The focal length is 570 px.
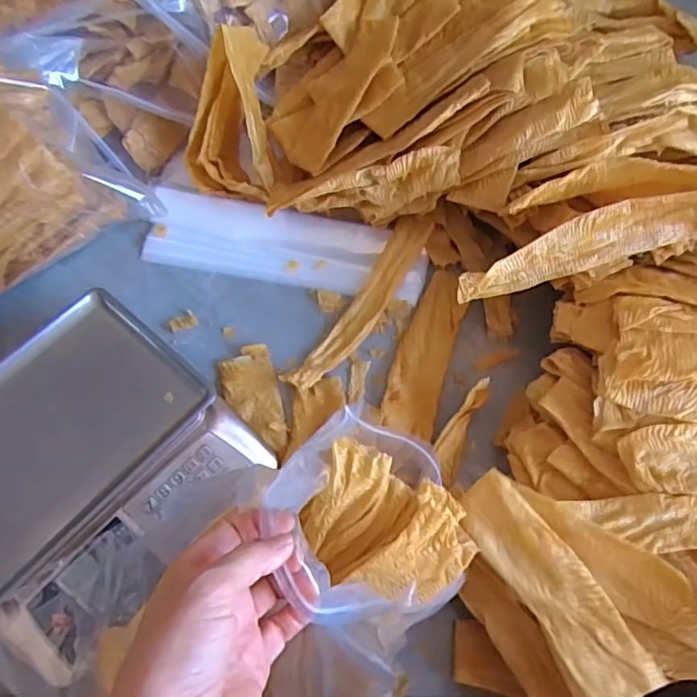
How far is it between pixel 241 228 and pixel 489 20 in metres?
0.47

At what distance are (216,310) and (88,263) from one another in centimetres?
23.1

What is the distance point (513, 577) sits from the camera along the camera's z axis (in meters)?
0.54

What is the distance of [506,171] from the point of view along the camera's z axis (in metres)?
0.72

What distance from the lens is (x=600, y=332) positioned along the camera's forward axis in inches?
25.42

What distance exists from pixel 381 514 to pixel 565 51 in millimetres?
665

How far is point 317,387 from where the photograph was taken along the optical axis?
0.76m

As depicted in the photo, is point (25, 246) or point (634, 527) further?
point (25, 246)

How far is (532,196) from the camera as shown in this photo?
2.208 ft

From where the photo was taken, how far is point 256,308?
2.773 ft

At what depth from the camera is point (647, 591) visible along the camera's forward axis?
519 mm

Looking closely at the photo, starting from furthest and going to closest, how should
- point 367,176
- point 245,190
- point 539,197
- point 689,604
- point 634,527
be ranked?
point 245,190
point 367,176
point 539,197
point 634,527
point 689,604

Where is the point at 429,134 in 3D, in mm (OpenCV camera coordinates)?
(107, -284, 754)

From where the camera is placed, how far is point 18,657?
585 millimetres

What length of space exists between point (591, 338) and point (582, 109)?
0.28 meters

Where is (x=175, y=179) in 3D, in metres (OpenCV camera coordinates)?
(-0.286, -0.279, 0.935)

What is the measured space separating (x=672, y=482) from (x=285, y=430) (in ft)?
1.46

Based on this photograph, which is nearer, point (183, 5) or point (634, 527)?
point (634, 527)

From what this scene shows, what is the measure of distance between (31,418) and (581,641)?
634 mm

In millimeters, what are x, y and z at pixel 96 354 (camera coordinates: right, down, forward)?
(-310, 7, 696)

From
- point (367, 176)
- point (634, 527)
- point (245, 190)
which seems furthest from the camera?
point (245, 190)

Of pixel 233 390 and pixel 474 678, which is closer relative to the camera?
pixel 474 678

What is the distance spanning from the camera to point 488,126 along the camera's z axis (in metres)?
0.74
